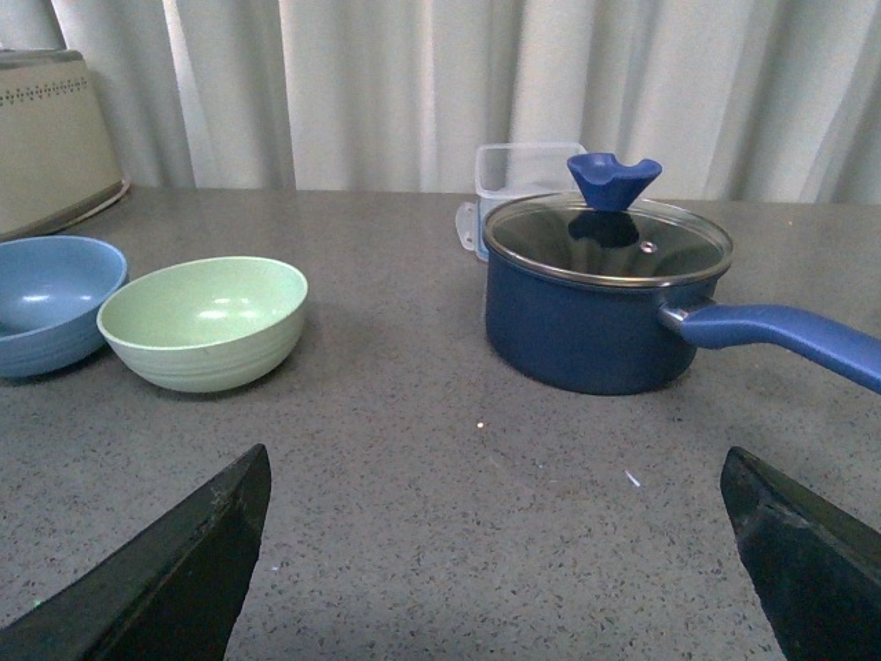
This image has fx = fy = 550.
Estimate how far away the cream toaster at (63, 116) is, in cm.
66.9
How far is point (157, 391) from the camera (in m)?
0.38
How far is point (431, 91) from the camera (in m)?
0.71
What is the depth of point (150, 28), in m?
0.71
